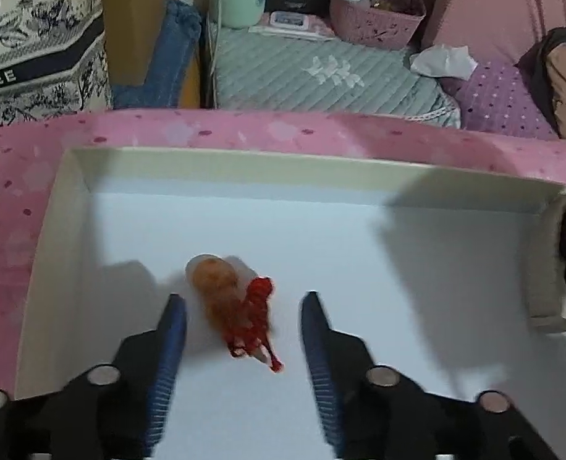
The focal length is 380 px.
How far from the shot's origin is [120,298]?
0.144 metres

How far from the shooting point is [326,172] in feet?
0.527

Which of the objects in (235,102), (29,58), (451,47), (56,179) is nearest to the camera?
(56,179)

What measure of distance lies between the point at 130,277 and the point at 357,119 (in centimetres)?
14.4

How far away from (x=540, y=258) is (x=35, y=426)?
219 millimetres

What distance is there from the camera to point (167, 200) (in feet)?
0.534

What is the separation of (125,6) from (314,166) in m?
0.462

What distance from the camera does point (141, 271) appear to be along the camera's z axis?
150mm

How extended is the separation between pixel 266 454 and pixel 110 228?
0.376 feet

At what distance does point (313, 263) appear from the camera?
166 mm

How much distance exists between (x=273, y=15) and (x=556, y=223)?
72.0cm

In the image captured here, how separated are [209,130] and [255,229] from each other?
56 mm

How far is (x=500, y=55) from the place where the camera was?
2.372 ft

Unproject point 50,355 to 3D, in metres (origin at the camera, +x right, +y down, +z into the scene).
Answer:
(-0.085, 0.048, 0.117)

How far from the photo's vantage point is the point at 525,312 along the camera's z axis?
17.7 centimetres

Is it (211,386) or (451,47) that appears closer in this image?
(211,386)

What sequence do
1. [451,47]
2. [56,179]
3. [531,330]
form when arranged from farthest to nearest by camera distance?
1. [451,47]
2. [531,330]
3. [56,179]

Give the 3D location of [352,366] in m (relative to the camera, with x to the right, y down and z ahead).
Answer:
(0.017, 0.032, 0.085)

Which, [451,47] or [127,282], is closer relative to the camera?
[127,282]

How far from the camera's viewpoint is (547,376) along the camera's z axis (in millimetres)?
163

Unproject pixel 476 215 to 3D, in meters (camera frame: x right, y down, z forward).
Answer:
(0.109, -0.007, 0.196)

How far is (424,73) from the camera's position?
70.7 cm

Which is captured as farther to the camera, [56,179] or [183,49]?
[183,49]
